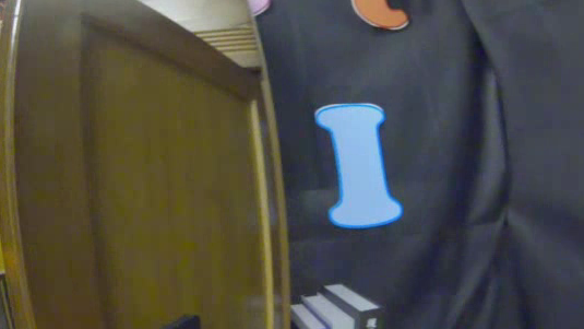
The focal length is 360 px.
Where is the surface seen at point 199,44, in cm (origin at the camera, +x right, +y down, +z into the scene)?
(-6.5, -10.8, 25.5)

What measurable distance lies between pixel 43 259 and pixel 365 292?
0.76 m

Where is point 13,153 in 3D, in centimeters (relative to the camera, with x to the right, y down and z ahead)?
(-9.8, -0.9, 9.8)

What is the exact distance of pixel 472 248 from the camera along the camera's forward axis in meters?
0.82

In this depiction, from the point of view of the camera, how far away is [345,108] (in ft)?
2.60

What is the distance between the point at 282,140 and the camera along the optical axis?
2.532 feet

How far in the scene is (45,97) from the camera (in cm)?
11.4

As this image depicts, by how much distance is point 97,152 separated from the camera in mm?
144

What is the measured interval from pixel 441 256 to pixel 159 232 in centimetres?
78.9

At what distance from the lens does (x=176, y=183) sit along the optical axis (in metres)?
0.21

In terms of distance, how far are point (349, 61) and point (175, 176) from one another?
726 mm

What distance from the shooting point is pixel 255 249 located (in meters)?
0.32

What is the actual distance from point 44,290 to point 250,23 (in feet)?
1.20

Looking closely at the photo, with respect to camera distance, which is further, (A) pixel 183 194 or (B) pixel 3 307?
(B) pixel 3 307

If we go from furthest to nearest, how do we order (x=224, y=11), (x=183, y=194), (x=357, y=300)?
(x=357, y=300) → (x=224, y=11) → (x=183, y=194)

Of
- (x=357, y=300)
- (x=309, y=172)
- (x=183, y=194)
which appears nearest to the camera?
(x=183, y=194)

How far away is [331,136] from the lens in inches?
31.01

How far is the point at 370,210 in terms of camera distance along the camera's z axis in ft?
2.51

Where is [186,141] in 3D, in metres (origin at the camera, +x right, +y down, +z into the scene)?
(-0.070, -0.018, 0.228)

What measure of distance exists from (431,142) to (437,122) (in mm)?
62

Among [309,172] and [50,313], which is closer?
[50,313]

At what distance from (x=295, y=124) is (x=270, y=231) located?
1.546ft

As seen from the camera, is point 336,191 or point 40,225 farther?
point 336,191
